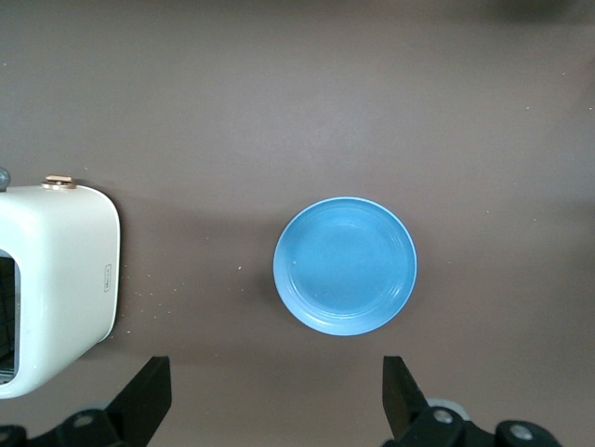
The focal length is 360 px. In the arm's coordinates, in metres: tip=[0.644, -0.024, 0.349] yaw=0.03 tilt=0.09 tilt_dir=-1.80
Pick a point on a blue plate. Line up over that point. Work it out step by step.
Blue plate: at (344, 265)
Spot straight below the gripper: (299, 227)
Error right in the picture ≈ 0.064 m
Error up in the picture ≈ -0.058 m
Picture right, in the arm's axes = (cos(yaw), sin(yaw)) = (cos(0.03), sin(0.03)) = (1.000, 0.030)
Picture up, in the arm's axes = (-sin(yaw), cos(yaw)) = (-0.030, 1.000)
Move = error right × picture right + error up × picture up = 0.064 × (1.000, 0.030) + (-0.058) × (-0.030, 1.000) = (0.066, -0.056) m
New position = tip + move = (0.644, -0.024) + (0.066, -0.056) = (0.710, -0.080) m
Length of the move = √(0.066² + (-0.056)²) = 0.087 m
Lined up already (within 0.02 m)? 0.087 ≥ 0.02, so no
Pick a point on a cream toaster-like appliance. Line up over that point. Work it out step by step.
Cream toaster-like appliance: at (56, 280)
Spot straight below the gripper: (299, 227)
Error right in the picture ≈ -0.257 m
Error up in the picture ≈ -0.027 m
Picture right, in the arm's axes = (cos(yaw), sin(yaw)) = (cos(0.03), sin(0.03)) = (1.000, 0.030)
Picture up, in the arm's axes = (-sin(yaw), cos(yaw)) = (-0.030, 1.000)
Move = error right × picture right + error up × picture up = -0.257 × (1.000, 0.030) + (-0.027) × (-0.030, 1.000) = (-0.256, -0.035) m
New position = tip + move = (0.644, -0.024) + (-0.256, -0.035) = (0.388, -0.059) m
Length of the move = √((-0.256)² + (-0.035)²) = 0.258 m
Lined up already (within 0.02 m)? 0.258 ≥ 0.02, so no
